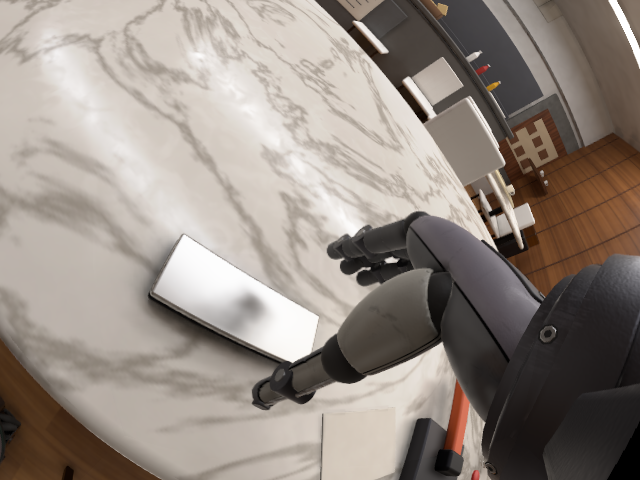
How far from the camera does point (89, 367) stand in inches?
4.72

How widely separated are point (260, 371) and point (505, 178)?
576.7cm

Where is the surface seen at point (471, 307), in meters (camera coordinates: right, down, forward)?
(0.037, 0.016, 0.062)

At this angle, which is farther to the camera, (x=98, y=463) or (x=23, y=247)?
(x=98, y=463)

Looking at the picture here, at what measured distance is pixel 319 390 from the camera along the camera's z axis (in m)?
0.226

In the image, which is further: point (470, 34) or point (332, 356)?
point (470, 34)

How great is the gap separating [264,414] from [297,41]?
1.899ft

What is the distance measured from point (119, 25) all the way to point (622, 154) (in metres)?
5.543

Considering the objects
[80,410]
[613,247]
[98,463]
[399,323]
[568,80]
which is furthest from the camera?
[568,80]

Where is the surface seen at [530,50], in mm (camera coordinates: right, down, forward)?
(3420, -3079, 3093)

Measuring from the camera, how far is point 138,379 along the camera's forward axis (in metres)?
0.138

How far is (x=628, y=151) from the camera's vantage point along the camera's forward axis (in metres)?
2.465

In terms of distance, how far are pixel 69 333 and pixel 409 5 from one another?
11.203ft

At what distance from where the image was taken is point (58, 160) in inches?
5.52

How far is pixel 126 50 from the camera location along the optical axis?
8.00 inches

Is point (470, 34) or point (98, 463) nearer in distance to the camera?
point (98, 463)

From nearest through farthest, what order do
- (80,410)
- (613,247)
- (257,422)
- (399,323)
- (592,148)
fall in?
(399,323), (80,410), (257,422), (613,247), (592,148)

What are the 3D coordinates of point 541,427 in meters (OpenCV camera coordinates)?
(0.034, 0.028, 0.028)

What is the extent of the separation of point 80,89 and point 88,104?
2.1cm

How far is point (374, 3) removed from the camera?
7.502 feet

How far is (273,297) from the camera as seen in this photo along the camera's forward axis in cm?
21.3

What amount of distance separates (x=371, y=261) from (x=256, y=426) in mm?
145

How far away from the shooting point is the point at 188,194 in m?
0.212
